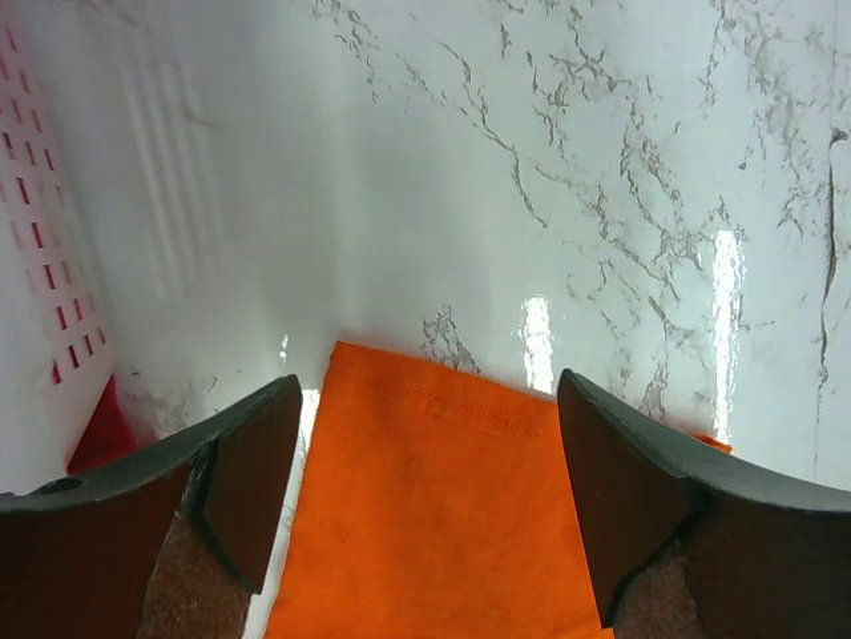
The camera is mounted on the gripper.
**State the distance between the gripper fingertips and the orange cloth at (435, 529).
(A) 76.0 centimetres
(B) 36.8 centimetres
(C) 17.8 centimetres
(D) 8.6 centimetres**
D

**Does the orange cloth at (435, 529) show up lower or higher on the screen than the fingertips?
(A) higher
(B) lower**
B

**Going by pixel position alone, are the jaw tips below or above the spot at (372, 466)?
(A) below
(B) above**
B

